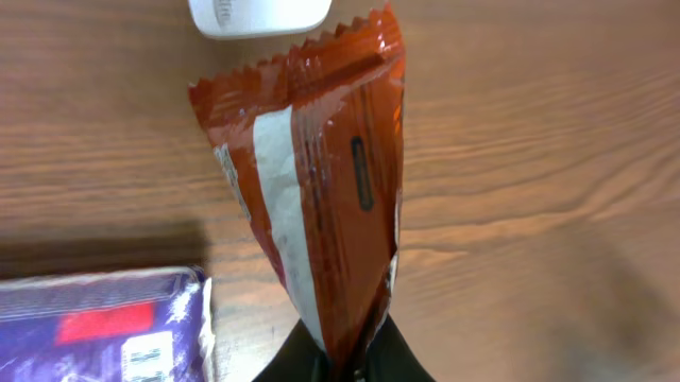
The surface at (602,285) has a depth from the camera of thirty-two centimetres.
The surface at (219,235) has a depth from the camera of twenty-two centimetres.
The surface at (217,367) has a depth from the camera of twenty-two centimetres.
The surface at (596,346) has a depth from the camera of thirty-one centimetres.
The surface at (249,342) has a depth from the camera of twenty-two centimetres.
